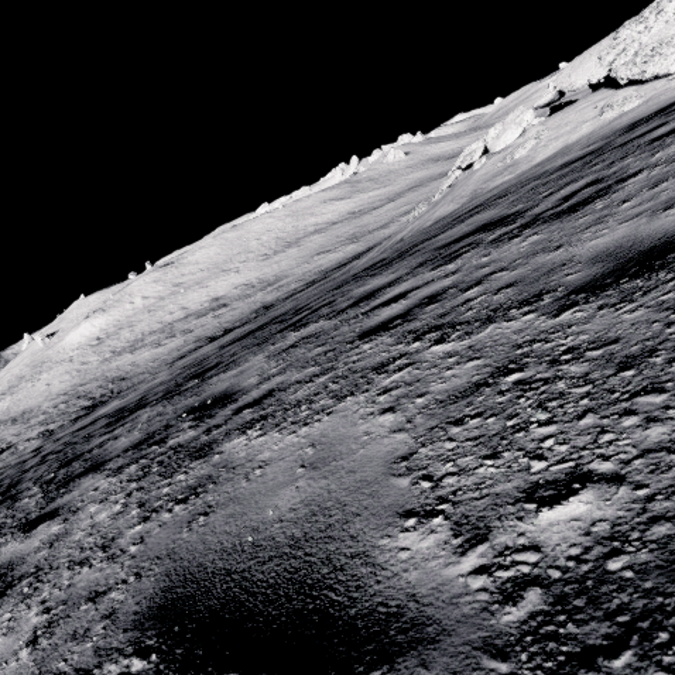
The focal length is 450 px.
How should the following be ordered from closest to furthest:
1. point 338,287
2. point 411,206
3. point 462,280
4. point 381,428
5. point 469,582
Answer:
point 469,582
point 381,428
point 462,280
point 338,287
point 411,206

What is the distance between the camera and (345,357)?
148 inches

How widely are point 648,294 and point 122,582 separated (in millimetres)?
2657

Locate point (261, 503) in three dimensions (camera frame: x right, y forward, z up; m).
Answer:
(-0.35, 2.00, -0.76)

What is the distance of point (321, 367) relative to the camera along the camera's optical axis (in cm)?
389

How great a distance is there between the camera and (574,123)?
10507 millimetres

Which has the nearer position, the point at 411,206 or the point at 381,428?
the point at 381,428

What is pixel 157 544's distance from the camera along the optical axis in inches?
86.0

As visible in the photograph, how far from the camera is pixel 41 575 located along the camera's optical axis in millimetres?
2646

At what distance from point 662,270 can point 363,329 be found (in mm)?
2667

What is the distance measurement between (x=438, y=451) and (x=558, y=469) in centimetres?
48

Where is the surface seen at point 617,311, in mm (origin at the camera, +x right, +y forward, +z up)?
(1197, 1936, 104)

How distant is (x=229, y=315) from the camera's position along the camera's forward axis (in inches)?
1569

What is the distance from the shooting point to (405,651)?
927 mm

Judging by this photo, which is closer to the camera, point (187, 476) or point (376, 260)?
point (187, 476)

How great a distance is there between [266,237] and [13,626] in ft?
238

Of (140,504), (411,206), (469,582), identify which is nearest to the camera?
(469,582)

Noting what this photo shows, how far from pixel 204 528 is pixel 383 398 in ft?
3.64

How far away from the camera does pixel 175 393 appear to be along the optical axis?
8207 millimetres

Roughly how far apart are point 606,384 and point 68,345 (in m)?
80.1

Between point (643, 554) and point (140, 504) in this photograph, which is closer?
point (643, 554)

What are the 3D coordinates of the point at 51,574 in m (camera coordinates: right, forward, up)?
(-1.70, 2.58, -1.41)

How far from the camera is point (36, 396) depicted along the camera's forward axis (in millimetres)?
52307
